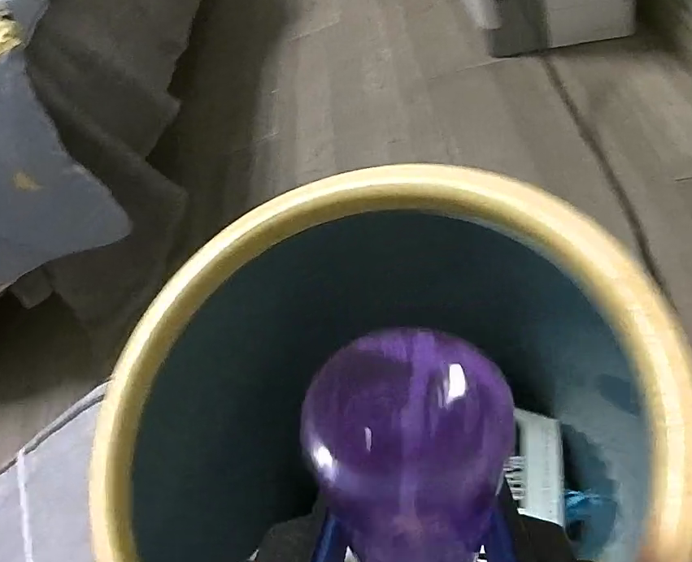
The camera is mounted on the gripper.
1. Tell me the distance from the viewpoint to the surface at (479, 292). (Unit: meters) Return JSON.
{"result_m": 0.256}
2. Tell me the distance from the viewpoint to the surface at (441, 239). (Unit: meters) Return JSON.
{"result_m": 0.233}
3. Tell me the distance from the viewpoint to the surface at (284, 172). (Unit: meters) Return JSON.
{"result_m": 0.691}
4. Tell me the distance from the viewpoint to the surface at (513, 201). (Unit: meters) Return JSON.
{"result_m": 0.194}
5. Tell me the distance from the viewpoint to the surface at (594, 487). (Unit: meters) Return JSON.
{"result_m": 0.269}
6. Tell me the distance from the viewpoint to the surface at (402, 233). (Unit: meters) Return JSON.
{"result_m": 0.239}
